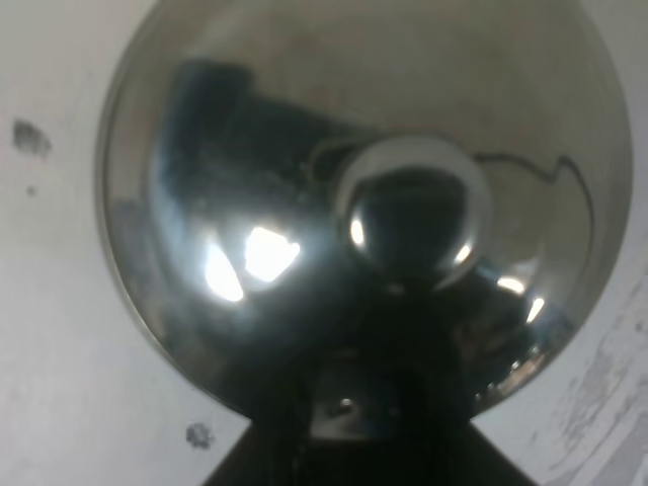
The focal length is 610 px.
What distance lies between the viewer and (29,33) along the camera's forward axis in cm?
17.3

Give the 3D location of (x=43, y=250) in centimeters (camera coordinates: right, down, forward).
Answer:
(-8.3, 0.1, 18.2)

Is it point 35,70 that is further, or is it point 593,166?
point 593,166

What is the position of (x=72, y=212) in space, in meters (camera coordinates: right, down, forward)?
(-0.074, -0.010, 0.182)

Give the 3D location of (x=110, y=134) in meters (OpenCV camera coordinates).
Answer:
(-0.062, -0.033, 0.179)

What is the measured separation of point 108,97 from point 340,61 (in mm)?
68

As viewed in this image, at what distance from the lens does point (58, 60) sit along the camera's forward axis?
17.5cm

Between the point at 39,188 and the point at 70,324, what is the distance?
0.041 metres

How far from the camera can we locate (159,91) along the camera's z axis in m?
0.178

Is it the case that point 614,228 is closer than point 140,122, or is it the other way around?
point 140,122

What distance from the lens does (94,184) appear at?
18.1cm

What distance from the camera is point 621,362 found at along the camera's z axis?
0.213 metres

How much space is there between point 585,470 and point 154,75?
7.68 inches

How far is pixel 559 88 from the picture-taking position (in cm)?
19.3

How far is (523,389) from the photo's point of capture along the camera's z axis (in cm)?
21.0

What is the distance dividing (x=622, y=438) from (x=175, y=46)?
19.8 centimetres

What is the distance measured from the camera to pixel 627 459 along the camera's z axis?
21.9cm

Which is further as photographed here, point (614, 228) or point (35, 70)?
point (614, 228)

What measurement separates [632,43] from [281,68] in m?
0.113

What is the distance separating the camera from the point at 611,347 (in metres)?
0.212
